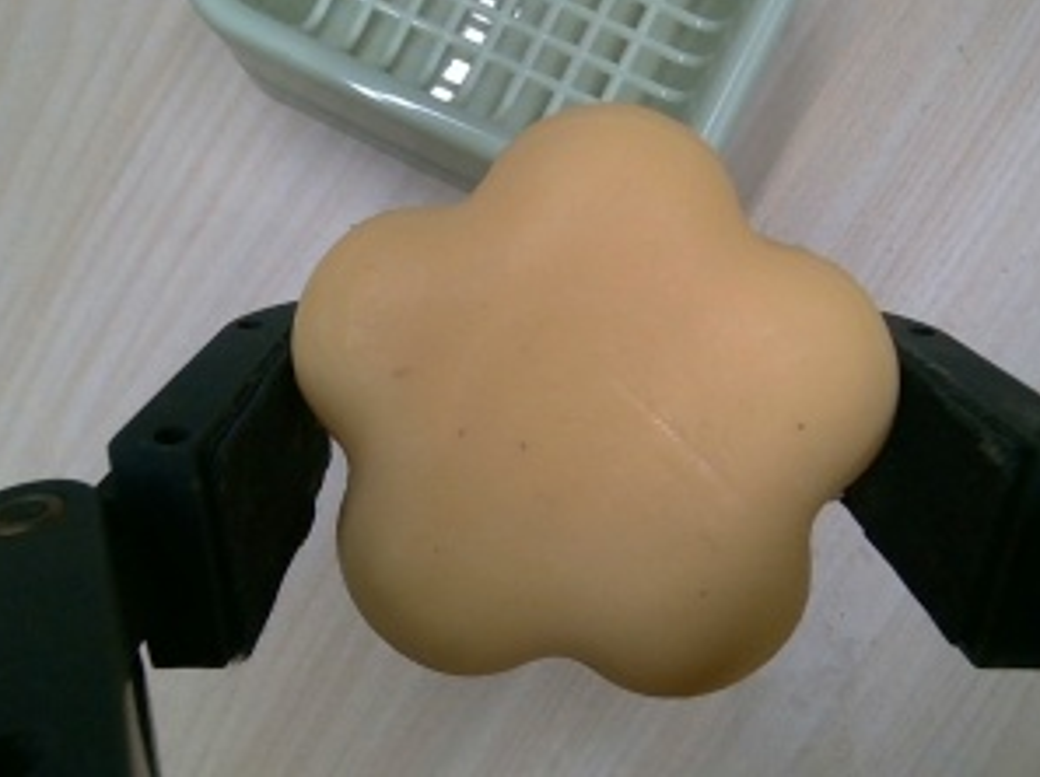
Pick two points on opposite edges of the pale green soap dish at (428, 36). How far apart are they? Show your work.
Physical span ≈ 11.5 cm
Edges: (239, 59), (768, 59)
Span in pixels = 768 - 239 = 529 px
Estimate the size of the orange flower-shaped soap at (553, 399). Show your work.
Physical span ≈ 6.0 cm
Edges: (365, 225), (795, 622)
Span in pixels = √((795 - 365)² + (622 - 225)²) = 585 px
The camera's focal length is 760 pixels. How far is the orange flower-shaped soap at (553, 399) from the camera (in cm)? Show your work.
Depth = focal length × physical span / span in pixels = 760 × 6.0 / 585 = 7.8 cm
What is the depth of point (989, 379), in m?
0.08
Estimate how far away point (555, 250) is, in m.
0.08
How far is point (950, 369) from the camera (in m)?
0.08
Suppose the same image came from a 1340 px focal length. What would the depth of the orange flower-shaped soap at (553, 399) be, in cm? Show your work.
Depth = focal length × physical span / span in pixels = 1340 × 6.0 / 585 = 13.7 cm
